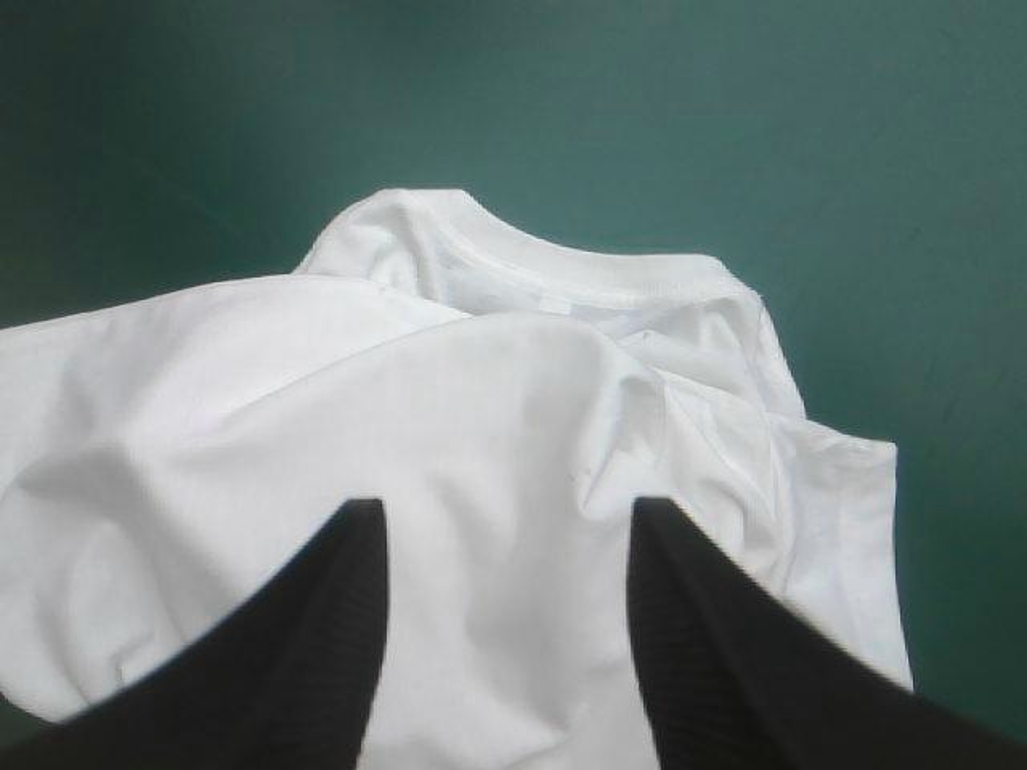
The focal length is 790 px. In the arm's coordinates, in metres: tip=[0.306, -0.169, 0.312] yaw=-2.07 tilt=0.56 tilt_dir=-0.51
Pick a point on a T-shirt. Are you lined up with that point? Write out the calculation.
T-shirt: pixel (498, 380)
Where the gripper would land: (512, 523)
Gap right in the picture ≈ -0.004 m
Gap up in the picture ≈ 0.060 m
Picture right, in the arm's axes = (cos(yaw), sin(yaw)) = (cos(-2.07), sin(-2.07)) = (-0.479, -0.878)
Picture up, in the arm's axes = (-sin(yaw), cos(yaw)) = (0.878, -0.479)
Move = gap right × picture right + gap up × picture up = -0.004 × (-0.479, -0.878) + 0.060 × (0.878, -0.479) = (0.055, -0.025) m
Target = tip + move = (0.306, -0.169) + (0.055, -0.025) = (0.361, -0.194) m
Length of the move = √(0.055² + (-0.025)²) = 0.060 m
Lined up (within 0.02 m)? 0.060 ≥ 0.02, so no
